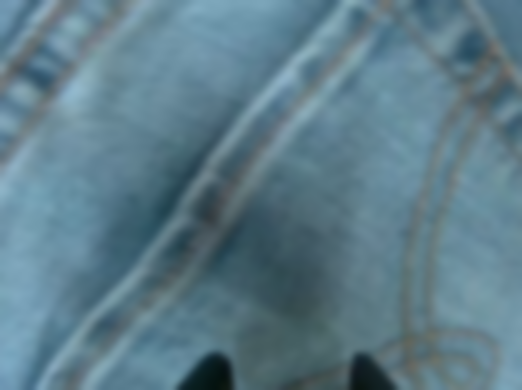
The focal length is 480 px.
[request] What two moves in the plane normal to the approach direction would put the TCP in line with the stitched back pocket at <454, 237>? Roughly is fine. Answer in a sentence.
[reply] It needs 0.05 metres right and 0.01 metres up.
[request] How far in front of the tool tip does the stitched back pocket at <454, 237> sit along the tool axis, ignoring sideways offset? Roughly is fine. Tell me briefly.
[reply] About 0.04 metres along the axis.
